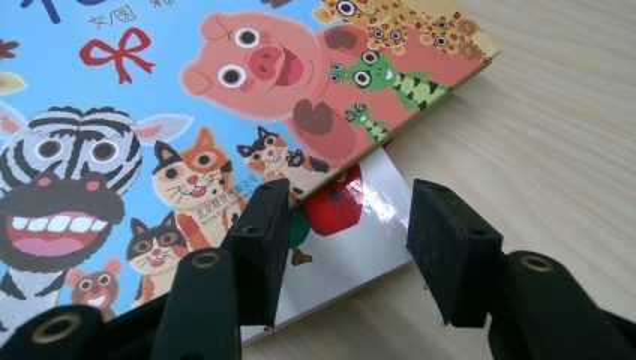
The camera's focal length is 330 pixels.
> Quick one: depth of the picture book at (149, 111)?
Around 0.119 m.
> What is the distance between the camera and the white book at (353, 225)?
Around 0.108 m.
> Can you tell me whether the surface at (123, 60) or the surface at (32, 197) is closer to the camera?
The surface at (32, 197).
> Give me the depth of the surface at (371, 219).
Around 0.109 m.
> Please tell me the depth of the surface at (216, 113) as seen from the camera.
Around 0.121 m.
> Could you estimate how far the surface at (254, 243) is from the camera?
Around 0.066 m.
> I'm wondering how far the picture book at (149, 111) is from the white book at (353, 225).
Around 0.084 m.
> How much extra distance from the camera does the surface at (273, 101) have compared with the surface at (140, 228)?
Around 0.025 m.
